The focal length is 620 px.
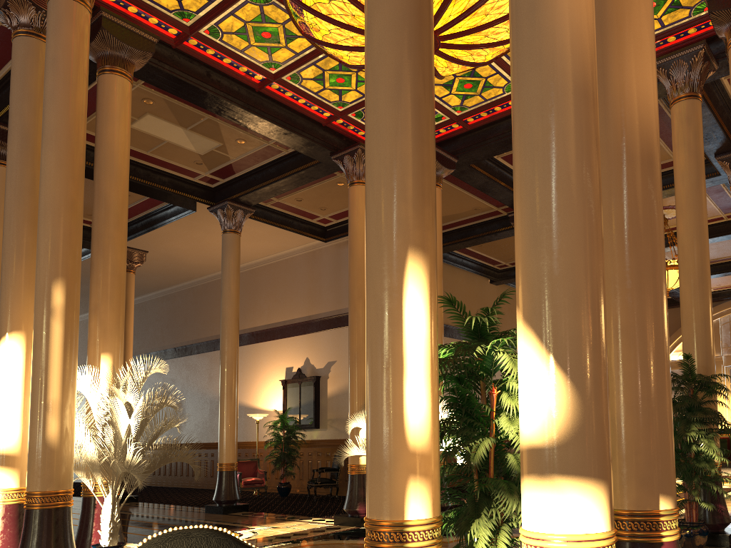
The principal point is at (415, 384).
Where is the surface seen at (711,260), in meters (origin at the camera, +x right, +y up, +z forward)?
(8.46, 3.55, 17.77)

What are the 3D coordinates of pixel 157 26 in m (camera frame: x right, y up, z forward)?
(-3.07, 4.20, 7.28)

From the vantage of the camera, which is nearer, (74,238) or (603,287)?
(603,287)

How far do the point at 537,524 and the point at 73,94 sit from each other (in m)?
5.76

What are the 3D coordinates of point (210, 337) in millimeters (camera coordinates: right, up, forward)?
(-6056, 1381, 18352)

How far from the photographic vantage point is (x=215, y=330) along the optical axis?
59.8 ft

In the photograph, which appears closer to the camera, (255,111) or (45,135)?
(45,135)

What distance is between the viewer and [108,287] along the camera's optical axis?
6.56m

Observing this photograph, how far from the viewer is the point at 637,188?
9.97 feet

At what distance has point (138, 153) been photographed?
34.4 ft

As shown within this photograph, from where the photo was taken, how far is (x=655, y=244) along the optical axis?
304cm

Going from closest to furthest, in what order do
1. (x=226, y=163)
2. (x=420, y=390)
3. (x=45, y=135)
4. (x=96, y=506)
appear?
(x=420, y=390) → (x=45, y=135) → (x=96, y=506) → (x=226, y=163)

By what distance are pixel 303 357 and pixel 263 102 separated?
25.3 ft

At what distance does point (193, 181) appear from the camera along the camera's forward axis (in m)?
11.6

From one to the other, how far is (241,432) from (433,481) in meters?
15.1

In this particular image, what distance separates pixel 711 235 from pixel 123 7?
42.7ft

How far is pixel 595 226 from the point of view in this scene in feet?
7.88

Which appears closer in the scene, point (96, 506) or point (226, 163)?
point (96, 506)

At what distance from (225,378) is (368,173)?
9.37m

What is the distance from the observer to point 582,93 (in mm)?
2420

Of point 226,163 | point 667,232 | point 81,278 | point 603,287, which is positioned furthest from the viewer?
point 81,278

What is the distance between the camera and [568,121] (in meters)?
2.39

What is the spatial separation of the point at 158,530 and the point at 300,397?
6.56 m
